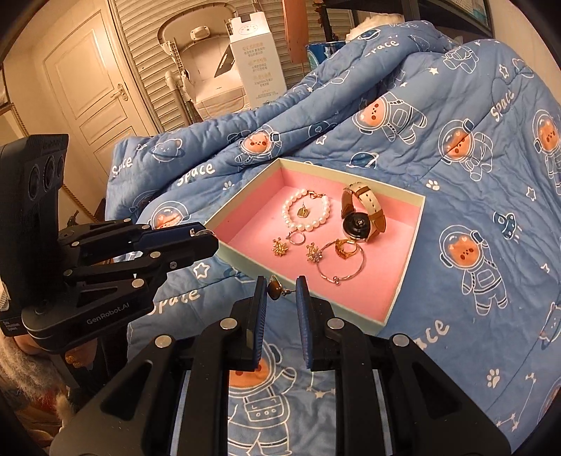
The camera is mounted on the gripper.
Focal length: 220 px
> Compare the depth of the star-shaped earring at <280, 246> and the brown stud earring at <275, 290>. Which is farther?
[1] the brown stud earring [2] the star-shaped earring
[2] the star-shaped earring
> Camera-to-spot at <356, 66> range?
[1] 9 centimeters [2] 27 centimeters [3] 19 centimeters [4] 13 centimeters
[2] 27 centimeters
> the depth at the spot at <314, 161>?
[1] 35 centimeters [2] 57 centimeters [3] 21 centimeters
[1] 35 centimeters
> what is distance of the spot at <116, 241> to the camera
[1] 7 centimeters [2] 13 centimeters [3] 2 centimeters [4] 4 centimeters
[2] 13 centimeters
